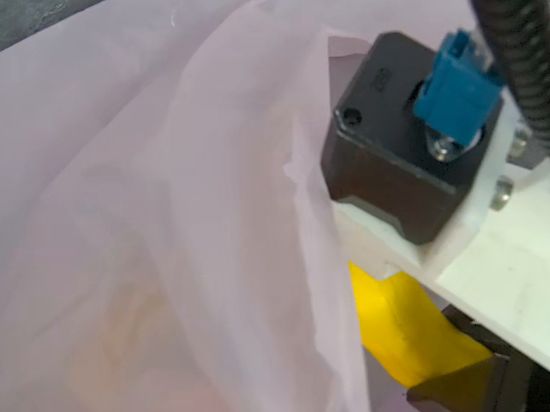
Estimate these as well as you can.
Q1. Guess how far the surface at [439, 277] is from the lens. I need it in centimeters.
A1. Looks like 11.7 centimetres.

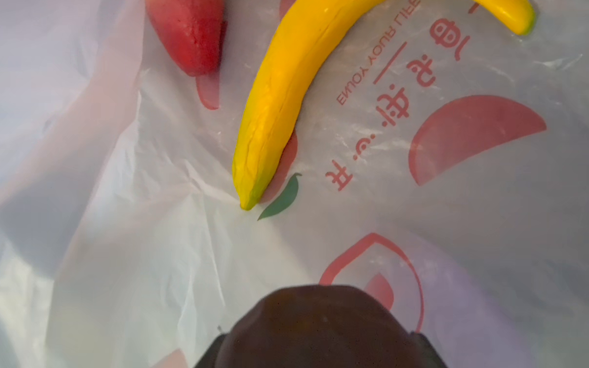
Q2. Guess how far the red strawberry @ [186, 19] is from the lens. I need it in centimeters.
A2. Looks like 21.8 centimetres.

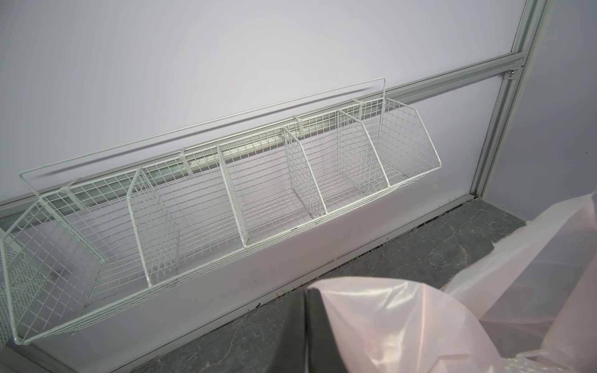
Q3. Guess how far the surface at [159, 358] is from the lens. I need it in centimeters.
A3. Looks like 45.0 centimetres.

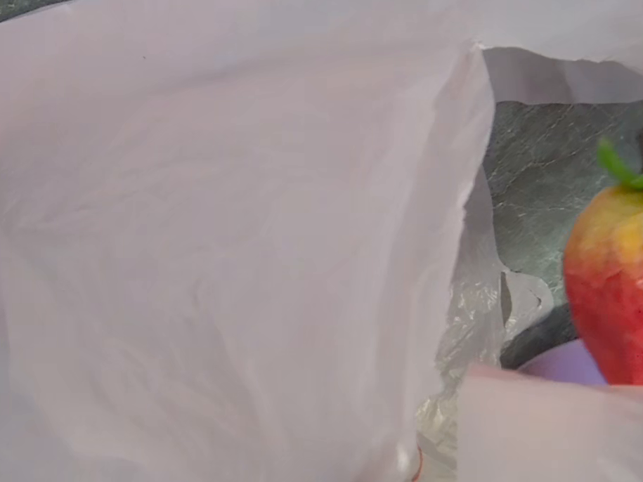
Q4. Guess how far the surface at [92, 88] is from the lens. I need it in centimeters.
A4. Looks like 28.9 centimetres.

